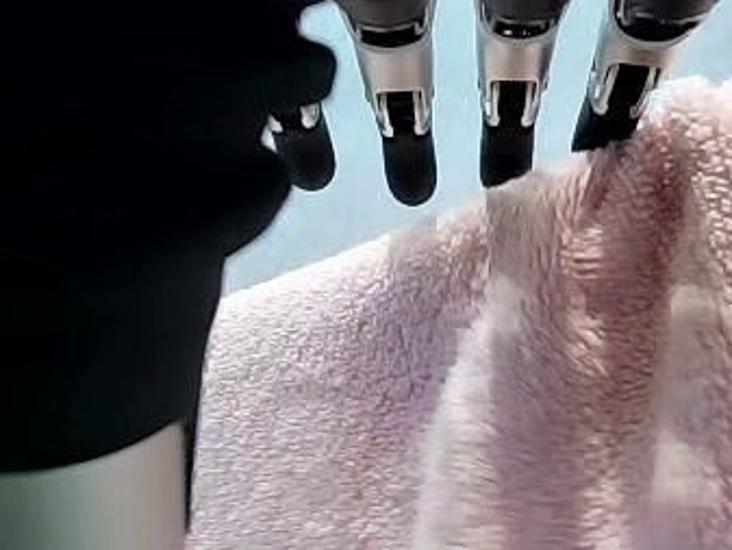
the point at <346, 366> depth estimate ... 22.3 centimetres
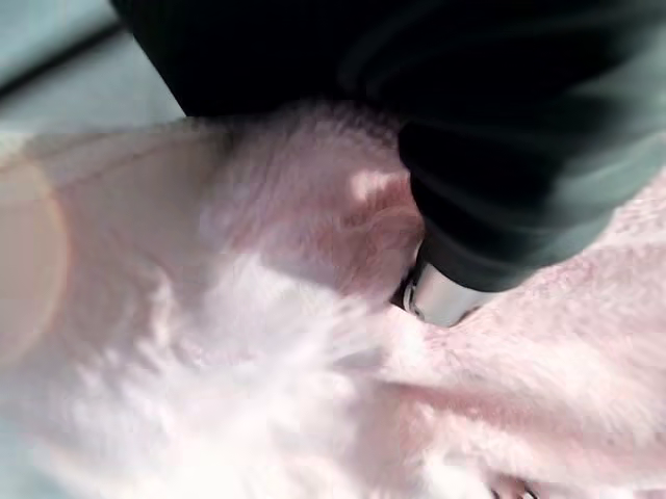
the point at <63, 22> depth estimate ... 11.8 centimetres
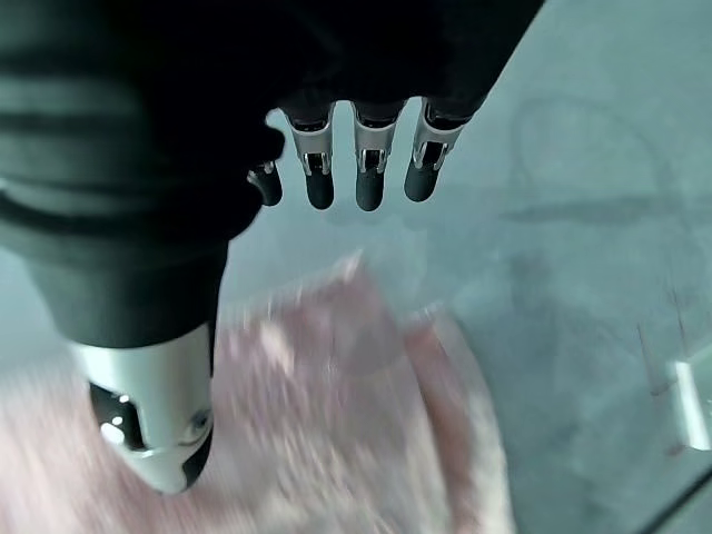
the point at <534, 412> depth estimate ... 27.6 centimetres
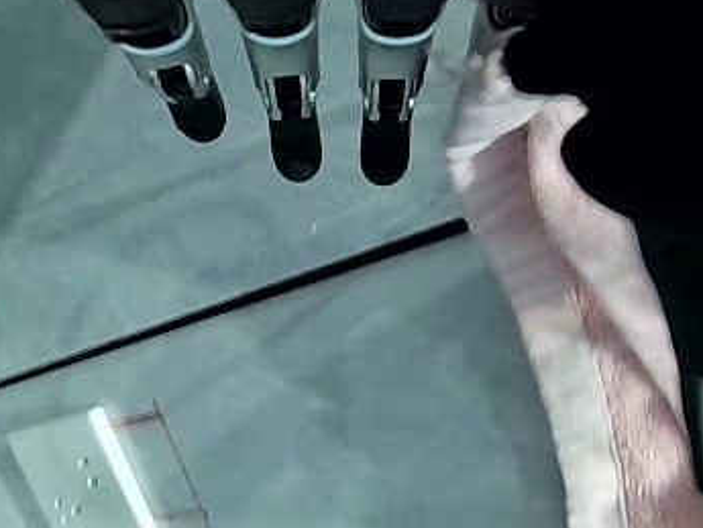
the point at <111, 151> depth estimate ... 30.4 centimetres
